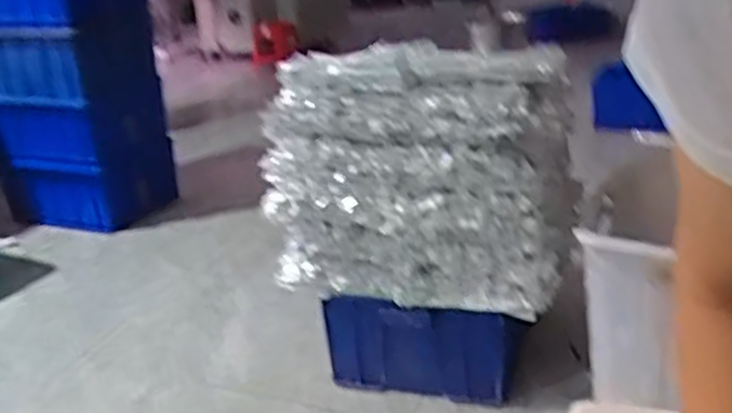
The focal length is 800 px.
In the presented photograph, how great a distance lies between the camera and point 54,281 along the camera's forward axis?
7.472ft

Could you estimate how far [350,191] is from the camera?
1521 mm

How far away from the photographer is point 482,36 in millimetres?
1628

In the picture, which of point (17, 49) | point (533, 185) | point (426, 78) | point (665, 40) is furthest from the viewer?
point (17, 49)

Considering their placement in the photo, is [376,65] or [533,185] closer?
[533,185]

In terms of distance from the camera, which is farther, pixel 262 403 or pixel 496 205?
pixel 262 403

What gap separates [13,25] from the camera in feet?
7.824

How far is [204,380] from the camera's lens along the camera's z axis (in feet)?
5.923

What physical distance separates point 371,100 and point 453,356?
520mm

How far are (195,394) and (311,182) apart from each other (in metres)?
0.576

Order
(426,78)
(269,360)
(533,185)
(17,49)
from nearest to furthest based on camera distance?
(533,185) → (426,78) → (269,360) → (17,49)

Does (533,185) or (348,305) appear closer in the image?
(533,185)

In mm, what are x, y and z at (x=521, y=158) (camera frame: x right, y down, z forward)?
(276, -85, 1410)

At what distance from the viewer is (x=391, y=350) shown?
163.5 cm

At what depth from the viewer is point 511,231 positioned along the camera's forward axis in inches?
57.73

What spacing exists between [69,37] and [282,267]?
1183 millimetres

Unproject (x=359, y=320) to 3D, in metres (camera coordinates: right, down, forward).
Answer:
(-0.013, 0.233, 1.628)

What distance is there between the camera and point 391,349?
1.633 m

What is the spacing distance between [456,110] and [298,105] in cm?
31.4

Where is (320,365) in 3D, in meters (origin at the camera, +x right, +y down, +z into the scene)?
(-0.103, 0.361, 1.804)

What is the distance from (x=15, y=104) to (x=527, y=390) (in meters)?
1.927

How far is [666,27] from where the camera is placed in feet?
0.884

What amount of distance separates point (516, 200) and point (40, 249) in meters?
1.669
